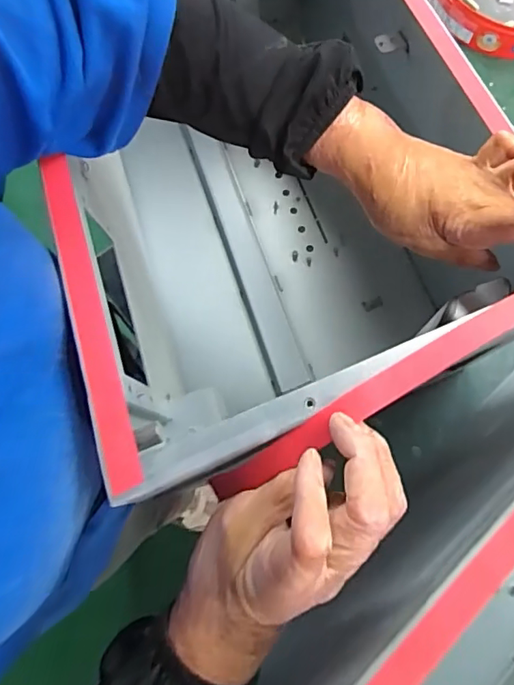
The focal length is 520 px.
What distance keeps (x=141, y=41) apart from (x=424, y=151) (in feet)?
0.622

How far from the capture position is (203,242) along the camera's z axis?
2.148ft

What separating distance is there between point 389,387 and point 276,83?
18.5 centimetres

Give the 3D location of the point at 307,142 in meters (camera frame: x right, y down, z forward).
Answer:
(0.032, -0.127, 0.304)

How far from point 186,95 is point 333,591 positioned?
0.277 metres

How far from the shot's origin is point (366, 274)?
0.616m

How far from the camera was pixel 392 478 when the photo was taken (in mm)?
278

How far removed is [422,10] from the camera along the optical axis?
338 mm

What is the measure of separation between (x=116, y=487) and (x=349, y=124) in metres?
0.235

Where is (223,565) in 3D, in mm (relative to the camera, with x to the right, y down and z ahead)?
(-12, 97, 299)

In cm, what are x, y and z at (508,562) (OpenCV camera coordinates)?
(12.4, 9.8, 27.8)

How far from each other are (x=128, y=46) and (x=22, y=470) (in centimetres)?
22.4

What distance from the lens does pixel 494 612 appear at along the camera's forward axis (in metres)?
0.559

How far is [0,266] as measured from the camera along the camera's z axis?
29.2 cm

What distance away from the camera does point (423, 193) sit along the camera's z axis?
0.307m

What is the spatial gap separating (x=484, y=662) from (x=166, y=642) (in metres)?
0.364

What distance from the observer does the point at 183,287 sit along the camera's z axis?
2.124ft

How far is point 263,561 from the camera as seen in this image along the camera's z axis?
27.1cm
